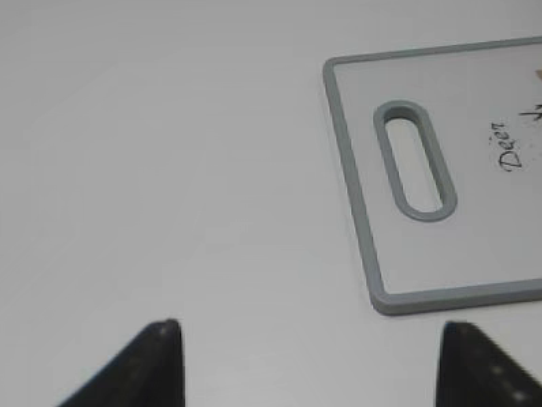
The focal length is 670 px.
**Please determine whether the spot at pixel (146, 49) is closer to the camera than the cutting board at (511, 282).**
No

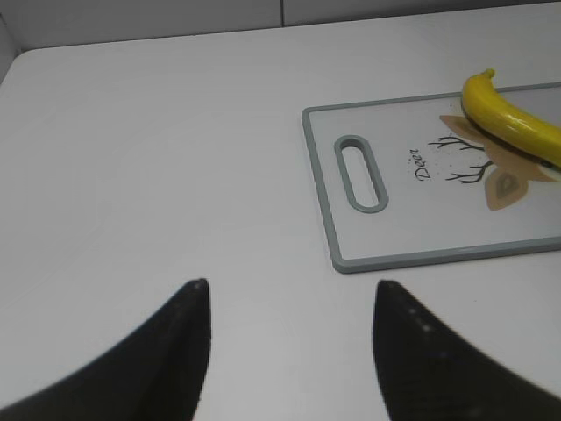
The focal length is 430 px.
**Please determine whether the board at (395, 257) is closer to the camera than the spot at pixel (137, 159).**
Yes

